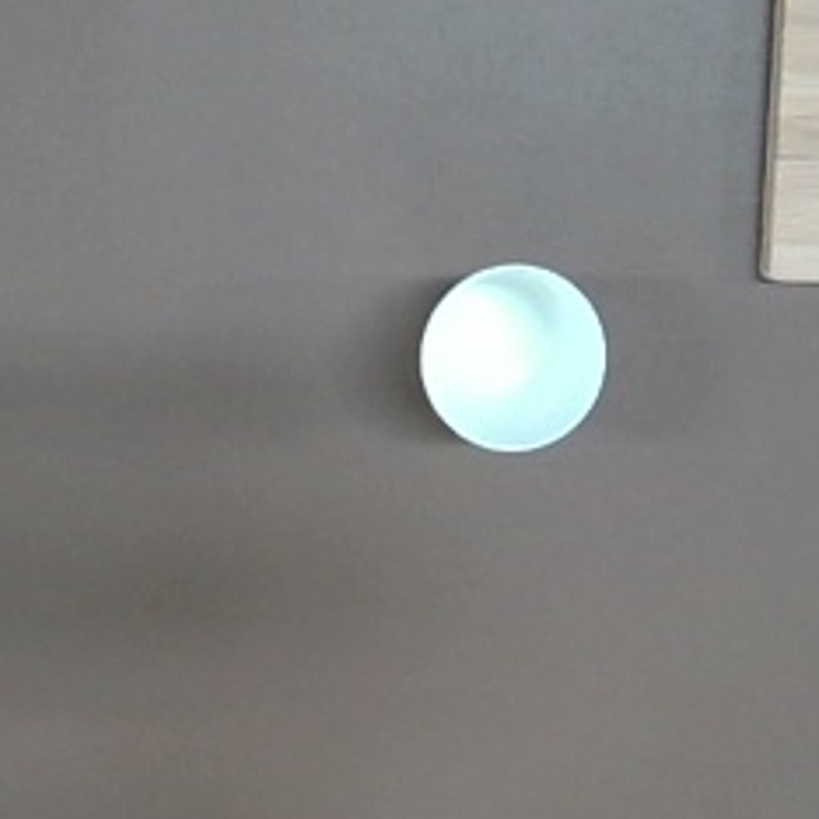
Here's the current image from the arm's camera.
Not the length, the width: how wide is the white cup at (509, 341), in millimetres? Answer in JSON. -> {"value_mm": 80}
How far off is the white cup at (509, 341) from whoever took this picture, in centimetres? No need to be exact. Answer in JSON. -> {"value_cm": 61}
